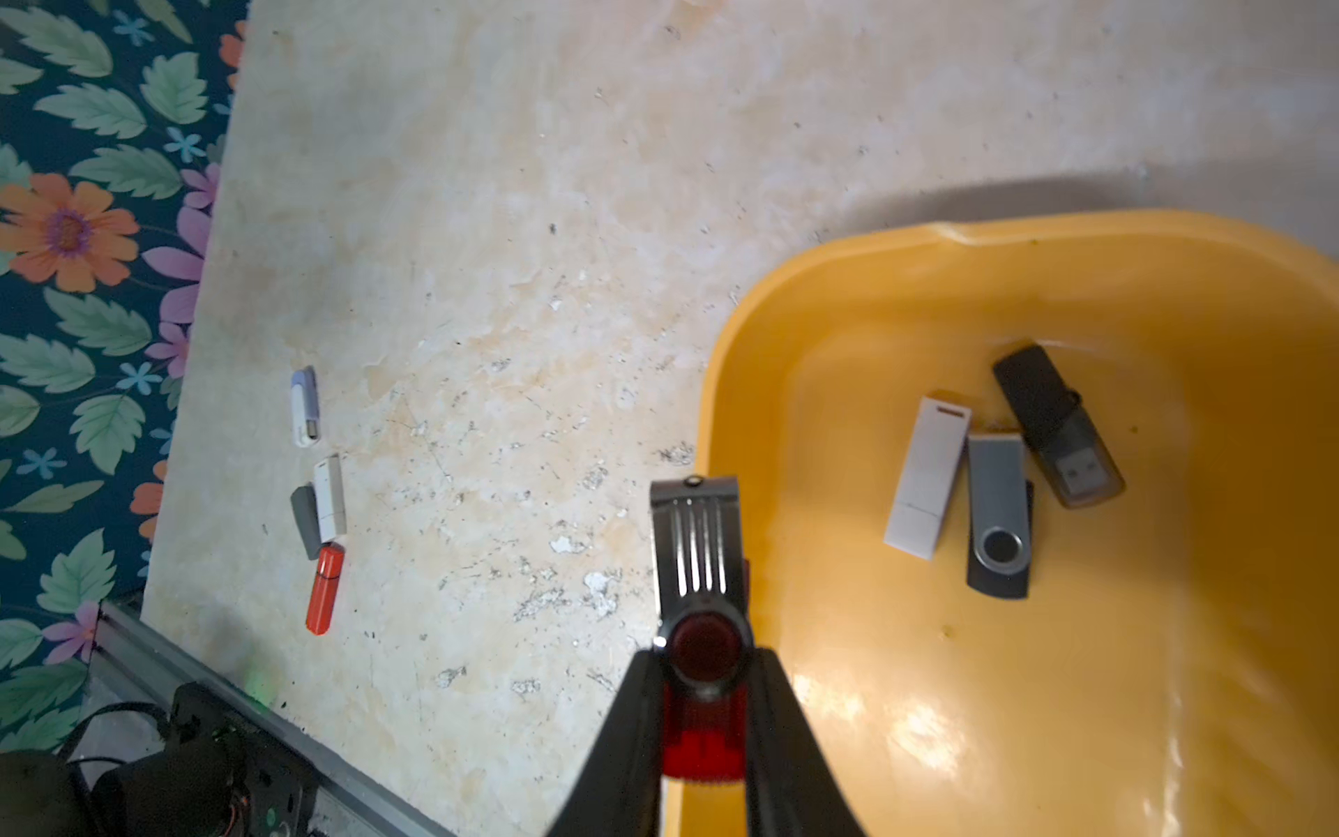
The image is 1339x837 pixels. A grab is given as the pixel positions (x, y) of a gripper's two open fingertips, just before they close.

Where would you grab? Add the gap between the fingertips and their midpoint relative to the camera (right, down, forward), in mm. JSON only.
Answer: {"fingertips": [[888, 439], [1147, 504]], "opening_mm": 81, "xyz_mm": [120, 20, 173]}

